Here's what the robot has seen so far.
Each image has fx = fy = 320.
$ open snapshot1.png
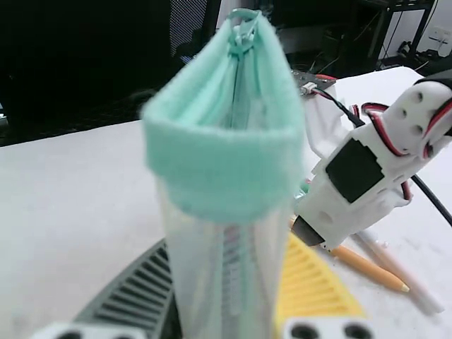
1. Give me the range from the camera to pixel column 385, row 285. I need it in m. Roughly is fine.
The camera is 0.28 metres from pixel column 385, row 285.
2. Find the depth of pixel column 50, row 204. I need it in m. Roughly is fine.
Approximately 0.34 metres.
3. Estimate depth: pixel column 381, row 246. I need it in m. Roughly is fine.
It's roughly 0.31 metres from the lens.
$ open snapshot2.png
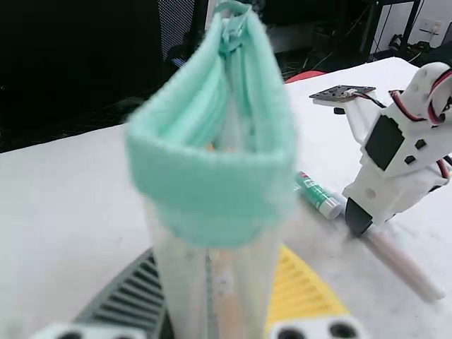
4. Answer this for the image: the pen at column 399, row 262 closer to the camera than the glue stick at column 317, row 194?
yes
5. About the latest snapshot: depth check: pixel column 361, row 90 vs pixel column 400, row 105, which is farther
Pixel column 361, row 90 lies farther out.
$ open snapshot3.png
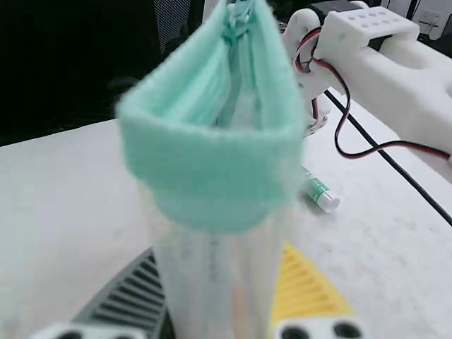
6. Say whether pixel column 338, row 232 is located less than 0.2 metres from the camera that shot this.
no
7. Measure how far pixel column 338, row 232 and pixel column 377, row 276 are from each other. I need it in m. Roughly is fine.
0.05 metres or so.
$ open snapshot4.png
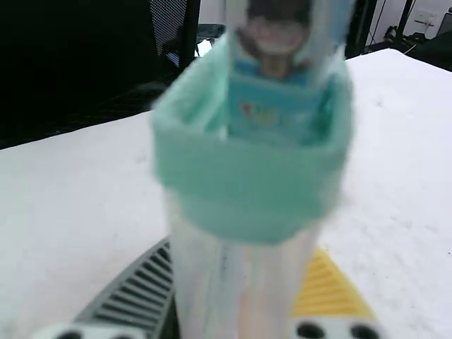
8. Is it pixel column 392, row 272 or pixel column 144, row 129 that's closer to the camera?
Pixel column 392, row 272 is nearer.
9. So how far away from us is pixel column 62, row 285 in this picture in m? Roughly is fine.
Approximately 0.27 metres.
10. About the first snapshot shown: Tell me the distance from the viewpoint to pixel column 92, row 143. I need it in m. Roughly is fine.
0.43 metres, roughly.
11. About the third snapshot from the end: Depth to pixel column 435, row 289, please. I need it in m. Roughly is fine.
It's 0.26 metres away.
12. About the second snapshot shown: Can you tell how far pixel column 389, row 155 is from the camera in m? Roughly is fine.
0.22 metres, roughly.
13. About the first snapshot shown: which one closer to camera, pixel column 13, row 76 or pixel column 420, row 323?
Pixel column 420, row 323 is the nearer one.
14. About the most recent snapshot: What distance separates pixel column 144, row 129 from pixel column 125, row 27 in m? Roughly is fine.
Around 0.23 metres.
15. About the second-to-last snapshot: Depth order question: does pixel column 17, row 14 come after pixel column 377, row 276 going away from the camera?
yes
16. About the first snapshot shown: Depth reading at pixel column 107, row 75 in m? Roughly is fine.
0.57 metres from the camera.
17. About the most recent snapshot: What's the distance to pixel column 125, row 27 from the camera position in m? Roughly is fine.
Depth: 0.55 metres.
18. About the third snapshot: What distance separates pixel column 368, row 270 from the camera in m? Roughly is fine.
Estimated at 0.28 metres.
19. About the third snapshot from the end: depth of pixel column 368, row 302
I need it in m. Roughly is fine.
I'd estimate 0.26 metres.
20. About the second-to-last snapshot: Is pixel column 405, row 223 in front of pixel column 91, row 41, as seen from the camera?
yes
